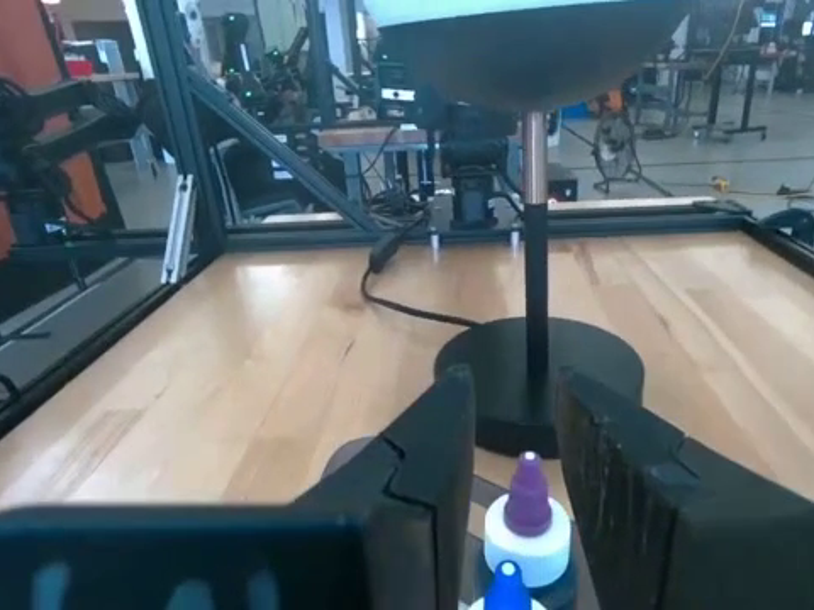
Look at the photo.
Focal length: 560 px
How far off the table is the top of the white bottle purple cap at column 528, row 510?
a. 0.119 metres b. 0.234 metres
a. 0.119 metres
